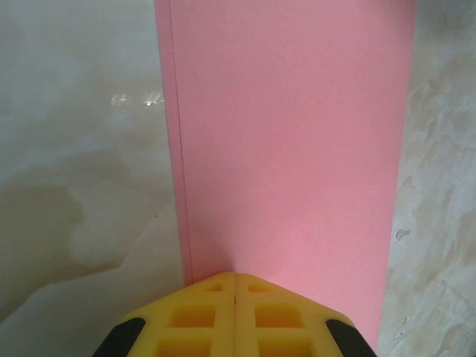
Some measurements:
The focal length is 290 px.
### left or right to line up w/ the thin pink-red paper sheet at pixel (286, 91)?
right

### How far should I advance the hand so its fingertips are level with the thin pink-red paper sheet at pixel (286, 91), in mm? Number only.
20

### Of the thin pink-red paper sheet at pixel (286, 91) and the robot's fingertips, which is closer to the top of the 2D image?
the thin pink-red paper sheet at pixel (286, 91)

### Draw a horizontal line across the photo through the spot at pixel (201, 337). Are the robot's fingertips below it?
no

